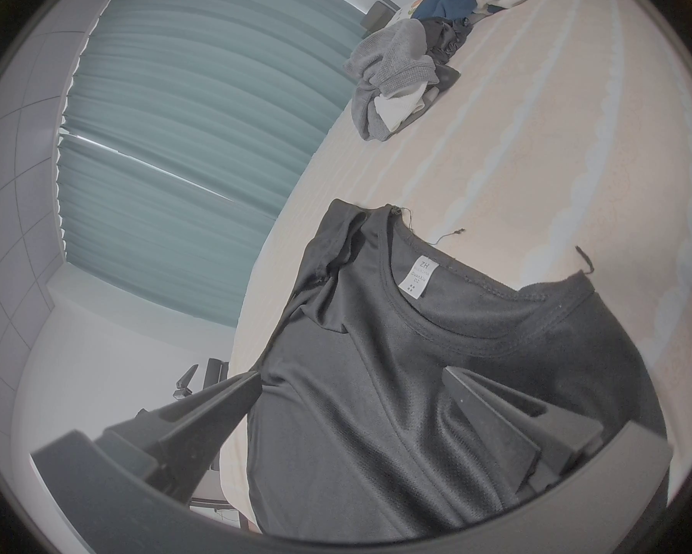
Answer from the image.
What distance separates pixel [344, 255] from the camera, in millimeters?
240 mm
What distance separates pixel [315, 435] from the camera, in millimeters?
182 mm
What distance separates pixel [335, 137] from the camera, in millimeters?
719 mm
What distance separates pixel [291, 414] from the camera, in millimeters?
236 mm
